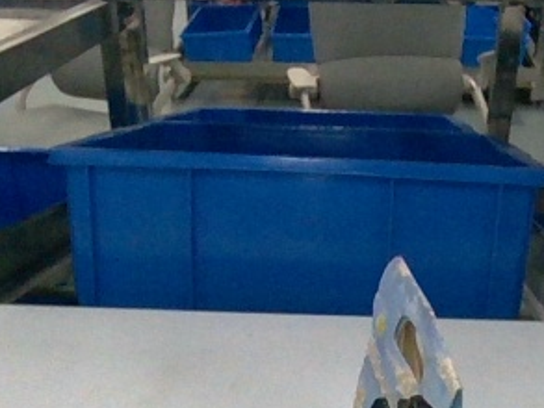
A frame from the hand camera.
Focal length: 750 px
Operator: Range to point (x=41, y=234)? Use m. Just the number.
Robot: 1.023
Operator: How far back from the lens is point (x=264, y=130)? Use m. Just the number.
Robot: 1.047
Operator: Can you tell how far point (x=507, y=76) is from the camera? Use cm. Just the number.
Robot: 121.4
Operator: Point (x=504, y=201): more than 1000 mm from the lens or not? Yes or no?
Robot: No.
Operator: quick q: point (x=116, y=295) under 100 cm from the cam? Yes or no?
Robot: Yes.
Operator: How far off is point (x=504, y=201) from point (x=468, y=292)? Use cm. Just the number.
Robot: 9.6
